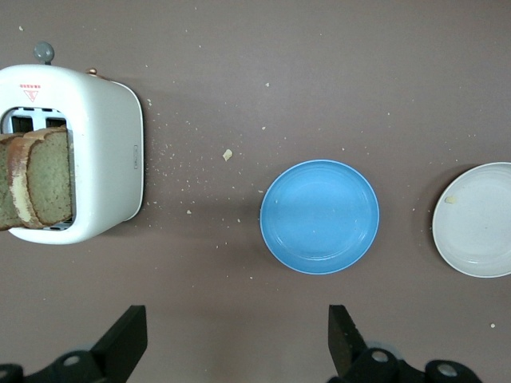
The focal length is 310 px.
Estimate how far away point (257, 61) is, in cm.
49.6
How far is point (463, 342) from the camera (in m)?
0.575
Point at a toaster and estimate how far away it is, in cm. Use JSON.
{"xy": [41, 96], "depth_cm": 35.9}
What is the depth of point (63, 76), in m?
0.357
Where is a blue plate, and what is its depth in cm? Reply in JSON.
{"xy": [320, 211], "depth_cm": 53.2}
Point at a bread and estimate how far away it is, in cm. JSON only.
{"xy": [37, 155], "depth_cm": 32.2}
